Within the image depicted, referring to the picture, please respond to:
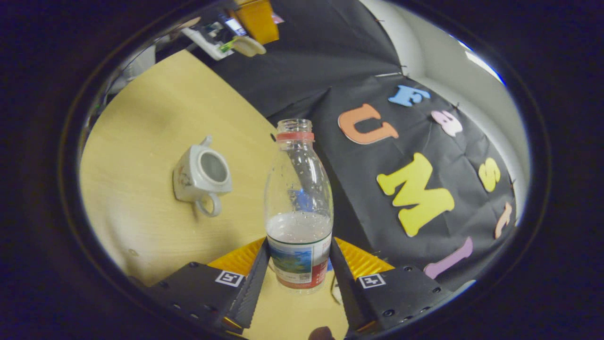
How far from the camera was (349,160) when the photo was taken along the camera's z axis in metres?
0.701

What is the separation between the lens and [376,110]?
80.5cm

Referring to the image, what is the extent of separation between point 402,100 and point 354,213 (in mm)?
958

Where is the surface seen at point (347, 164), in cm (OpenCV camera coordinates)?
(21.1, -4.9, 69.6)

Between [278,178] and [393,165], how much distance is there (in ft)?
2.256

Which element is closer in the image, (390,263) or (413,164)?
(390,263)

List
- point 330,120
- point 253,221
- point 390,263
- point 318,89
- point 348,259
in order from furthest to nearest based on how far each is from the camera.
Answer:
1. point 318,89
2. point 330,120
3. point 390,263
4. point 253,221
5. point 348,259

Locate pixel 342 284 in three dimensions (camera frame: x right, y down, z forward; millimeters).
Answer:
(28, 89, 77)

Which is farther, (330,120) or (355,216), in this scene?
(330,120)

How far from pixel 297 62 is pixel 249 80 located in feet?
1.173

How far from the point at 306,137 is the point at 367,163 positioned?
0.635 metres

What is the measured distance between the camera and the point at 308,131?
0.113m

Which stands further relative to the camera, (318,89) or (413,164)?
(318,89)

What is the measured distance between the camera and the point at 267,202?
0.367ft

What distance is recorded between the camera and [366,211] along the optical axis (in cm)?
57.6

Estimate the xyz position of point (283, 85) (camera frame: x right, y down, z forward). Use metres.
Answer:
(-0.129, -0.684, 0.871)

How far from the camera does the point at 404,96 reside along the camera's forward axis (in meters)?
0.815

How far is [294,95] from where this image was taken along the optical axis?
94.7 centimetres

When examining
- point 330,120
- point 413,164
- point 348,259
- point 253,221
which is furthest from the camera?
point 330,120

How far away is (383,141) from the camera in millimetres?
695

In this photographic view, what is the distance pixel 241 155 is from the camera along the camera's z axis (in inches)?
15.22

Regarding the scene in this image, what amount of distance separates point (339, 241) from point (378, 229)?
1.698 ft

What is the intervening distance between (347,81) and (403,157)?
825mm
